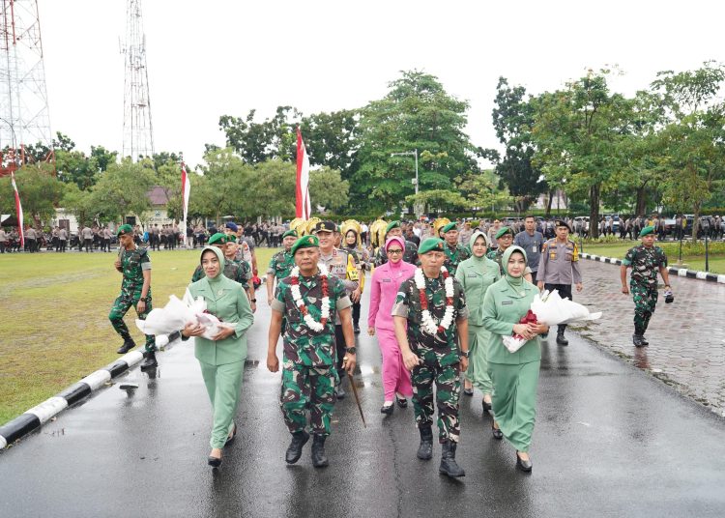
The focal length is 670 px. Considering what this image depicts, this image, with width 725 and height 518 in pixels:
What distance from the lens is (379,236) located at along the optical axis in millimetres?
13688

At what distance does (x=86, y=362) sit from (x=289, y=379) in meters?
5.13

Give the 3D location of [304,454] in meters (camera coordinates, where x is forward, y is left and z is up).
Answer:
(5.71, 0.49, -1.66)

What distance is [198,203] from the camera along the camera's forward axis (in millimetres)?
48250

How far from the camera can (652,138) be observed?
83.0 ft

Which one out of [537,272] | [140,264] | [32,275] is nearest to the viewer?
[140,264]

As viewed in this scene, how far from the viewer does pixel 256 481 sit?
16.7 ft

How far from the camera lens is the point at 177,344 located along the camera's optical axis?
11.3 meters

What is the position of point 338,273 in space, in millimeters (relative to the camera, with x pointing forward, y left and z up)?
(8078, 284, -168)

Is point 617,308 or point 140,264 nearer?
point 140,264

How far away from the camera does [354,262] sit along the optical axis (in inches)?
332

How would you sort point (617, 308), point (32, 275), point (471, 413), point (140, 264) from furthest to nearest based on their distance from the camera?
point (32, 275), point (617, 308), point (140, 264), point (471, 413)

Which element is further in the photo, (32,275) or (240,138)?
(240,138)

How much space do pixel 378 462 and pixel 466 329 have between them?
129 cm

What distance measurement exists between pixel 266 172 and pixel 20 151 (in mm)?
25782

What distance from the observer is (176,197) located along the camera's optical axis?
50.1 meters

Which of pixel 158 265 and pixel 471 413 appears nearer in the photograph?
pixel 471 413

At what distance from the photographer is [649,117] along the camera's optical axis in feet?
125

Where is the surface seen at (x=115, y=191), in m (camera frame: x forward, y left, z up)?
(48.75, 17.86, 4.86)

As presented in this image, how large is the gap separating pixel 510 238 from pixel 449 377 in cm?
363

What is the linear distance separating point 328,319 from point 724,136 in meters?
23.2

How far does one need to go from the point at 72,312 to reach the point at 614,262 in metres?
19.3

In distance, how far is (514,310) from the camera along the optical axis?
5484 mm
